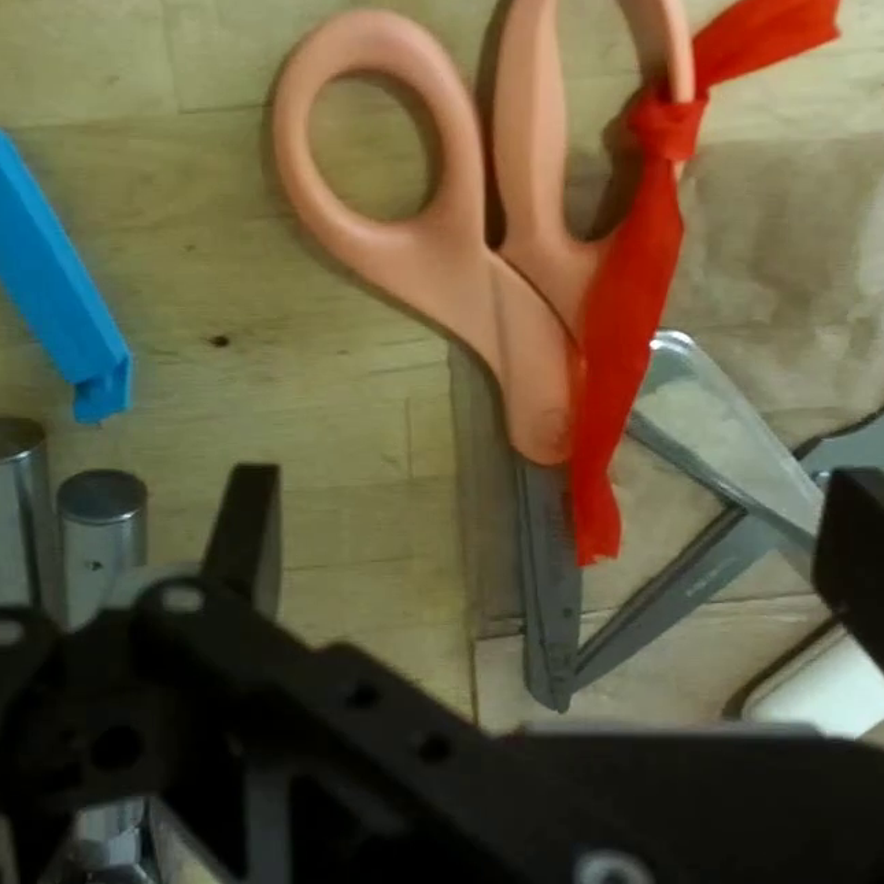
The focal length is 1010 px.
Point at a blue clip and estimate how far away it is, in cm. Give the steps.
Pixel: (34, 266)
Edges: (7, 295), (79, 253)
Size in the image = sqrt((79 - 7)^2 + (295 - 253)^2) = 83 px
Actual size ≈ 1.7 cm
Distance from the camera = focal length * actual size / size in the image = 1010 * 1.7 / 83 = 20.7 cm
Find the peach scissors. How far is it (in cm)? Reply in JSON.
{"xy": [524, 351], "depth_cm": 22.3}
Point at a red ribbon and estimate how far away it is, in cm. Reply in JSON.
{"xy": [631, 296], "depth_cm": 21.0}
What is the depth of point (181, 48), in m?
0.195
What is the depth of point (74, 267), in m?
0.208
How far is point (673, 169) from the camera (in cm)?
20.3
